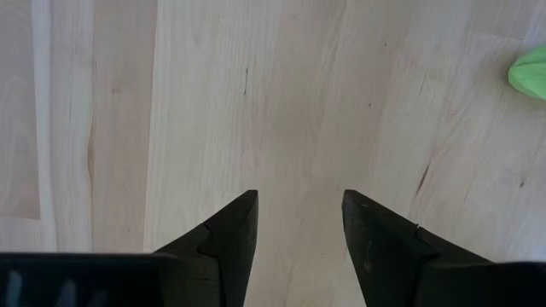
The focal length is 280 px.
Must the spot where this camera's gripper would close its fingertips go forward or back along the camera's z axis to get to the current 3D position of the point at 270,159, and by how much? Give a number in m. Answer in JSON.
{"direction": "forward", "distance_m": 0.127}

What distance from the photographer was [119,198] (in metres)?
0.244

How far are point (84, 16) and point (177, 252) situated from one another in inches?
9.16

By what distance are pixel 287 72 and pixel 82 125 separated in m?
0.177

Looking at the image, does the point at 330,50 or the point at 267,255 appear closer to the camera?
the point at 330,50

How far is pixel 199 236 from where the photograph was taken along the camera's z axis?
6.8cm

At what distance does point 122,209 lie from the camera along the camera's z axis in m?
0.247

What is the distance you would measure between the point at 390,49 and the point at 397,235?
18.9 centimetres

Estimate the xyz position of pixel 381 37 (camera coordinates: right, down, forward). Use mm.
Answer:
(82, -93, 213)

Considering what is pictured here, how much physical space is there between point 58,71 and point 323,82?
21.2 centimetres

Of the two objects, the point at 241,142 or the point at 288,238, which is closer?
the point at 241,142

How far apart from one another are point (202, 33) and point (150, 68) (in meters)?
0.050

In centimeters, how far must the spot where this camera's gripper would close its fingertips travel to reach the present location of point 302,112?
13.0

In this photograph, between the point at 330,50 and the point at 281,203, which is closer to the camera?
the point at 330,50

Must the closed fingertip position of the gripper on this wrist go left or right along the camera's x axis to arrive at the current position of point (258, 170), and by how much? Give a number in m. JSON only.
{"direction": "left", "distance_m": 0.024}

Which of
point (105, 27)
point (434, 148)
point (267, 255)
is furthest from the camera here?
point (267, 255)

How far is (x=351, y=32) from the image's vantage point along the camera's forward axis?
0.696ft

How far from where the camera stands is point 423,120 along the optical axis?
228 mm

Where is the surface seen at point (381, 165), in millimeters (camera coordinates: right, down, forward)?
(91, 8, 237)

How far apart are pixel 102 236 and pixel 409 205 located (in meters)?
0.281

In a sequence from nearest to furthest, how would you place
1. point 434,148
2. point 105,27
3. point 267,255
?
point 105,27 → point 434,148 → point 267,255

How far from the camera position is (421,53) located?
0.707 ft

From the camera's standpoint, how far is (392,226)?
7.4cm

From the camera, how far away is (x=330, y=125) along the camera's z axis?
0.752ft

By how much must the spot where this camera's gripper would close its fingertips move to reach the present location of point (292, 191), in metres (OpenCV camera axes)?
(0.005, 0.012, 0.133)

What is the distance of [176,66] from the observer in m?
0.218

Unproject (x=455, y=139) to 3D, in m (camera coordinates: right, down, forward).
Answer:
(0.152, -0.015, 0.231)
